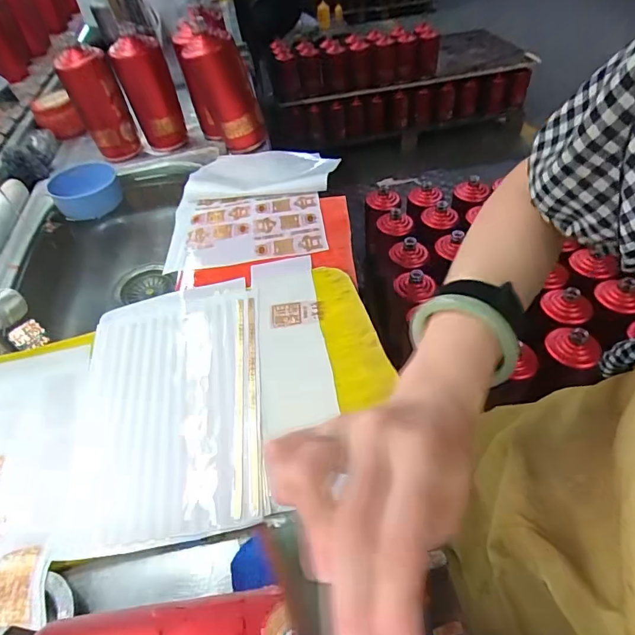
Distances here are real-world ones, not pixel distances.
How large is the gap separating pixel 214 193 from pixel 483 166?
6.107 feet

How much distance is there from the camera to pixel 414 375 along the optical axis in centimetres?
28.3

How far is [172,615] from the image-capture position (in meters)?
0.20

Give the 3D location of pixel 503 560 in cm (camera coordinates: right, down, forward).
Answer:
(13.0, 17.0, 30.4)

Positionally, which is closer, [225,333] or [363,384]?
[363,384]

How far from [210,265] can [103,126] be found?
1.493 feet

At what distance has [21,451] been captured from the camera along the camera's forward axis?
1.310ft

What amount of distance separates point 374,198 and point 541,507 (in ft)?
2.77

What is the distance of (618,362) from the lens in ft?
1.23

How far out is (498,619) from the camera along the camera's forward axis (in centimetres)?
31.4

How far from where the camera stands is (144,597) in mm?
315

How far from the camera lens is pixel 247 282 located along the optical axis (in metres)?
0.52

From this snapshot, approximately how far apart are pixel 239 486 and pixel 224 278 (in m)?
0.26

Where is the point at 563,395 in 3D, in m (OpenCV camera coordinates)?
(0.234, 0.075, 0.414)

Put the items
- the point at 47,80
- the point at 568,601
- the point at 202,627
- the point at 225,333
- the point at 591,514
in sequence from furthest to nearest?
the point at 47,80, the point at 225,333, the point at 591,514, the point at 568,601, the point at 202,627

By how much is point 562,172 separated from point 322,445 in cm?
21.9

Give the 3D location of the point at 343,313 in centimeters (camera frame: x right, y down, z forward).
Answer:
(2.8, -0.5, 45.8)

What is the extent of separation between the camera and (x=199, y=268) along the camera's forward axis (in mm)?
551

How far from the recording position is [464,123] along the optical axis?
255.6cm

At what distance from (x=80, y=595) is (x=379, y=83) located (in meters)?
2.29

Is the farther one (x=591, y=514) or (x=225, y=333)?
(x=225, y=333)

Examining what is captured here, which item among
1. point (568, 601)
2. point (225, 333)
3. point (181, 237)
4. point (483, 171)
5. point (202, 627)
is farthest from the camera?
point (483, 171)

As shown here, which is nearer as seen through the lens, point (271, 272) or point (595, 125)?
point (595, 125)
